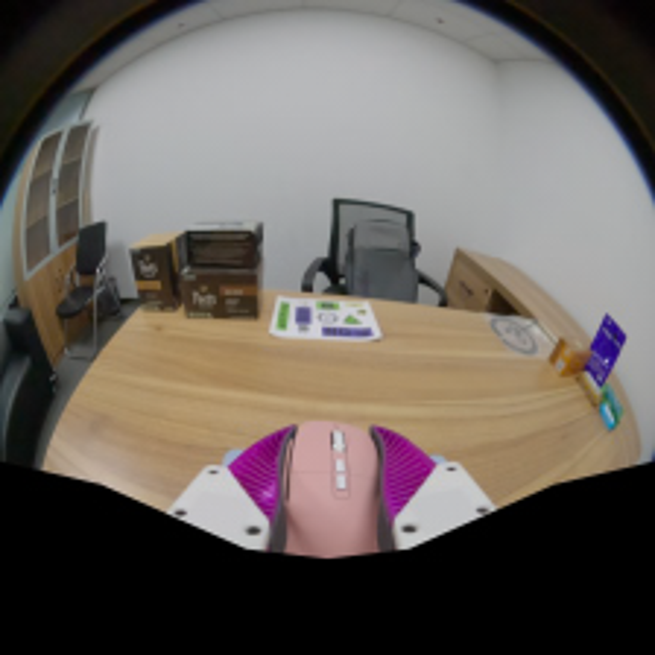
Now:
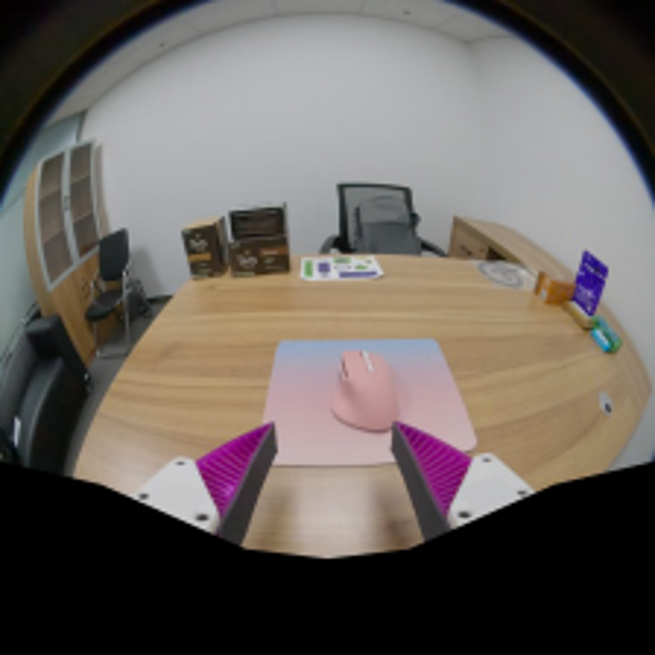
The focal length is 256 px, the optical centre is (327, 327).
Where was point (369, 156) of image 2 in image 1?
[372, 171]
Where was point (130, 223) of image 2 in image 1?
[110, 215]
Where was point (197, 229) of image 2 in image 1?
[147, 249]
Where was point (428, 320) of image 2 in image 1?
[437, 419]
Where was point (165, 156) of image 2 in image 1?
[155, 147]
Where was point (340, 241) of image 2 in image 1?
[328, 265]
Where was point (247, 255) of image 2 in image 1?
[203, 292]
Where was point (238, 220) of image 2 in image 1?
[195, 244]
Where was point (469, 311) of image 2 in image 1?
[485, 400]
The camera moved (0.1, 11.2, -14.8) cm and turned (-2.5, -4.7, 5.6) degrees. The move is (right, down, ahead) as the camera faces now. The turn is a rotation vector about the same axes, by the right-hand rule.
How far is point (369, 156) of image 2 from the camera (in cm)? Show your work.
Match in image 1: (372, 171)
Lens distortion: too large to triangulate
Depth by eye ≈ 145.0 cm
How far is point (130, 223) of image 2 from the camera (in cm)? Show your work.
Match in image 1: (110, 215)
Lens distortion: too large to triangulate
Depth by eye ≈ 155.1 cm
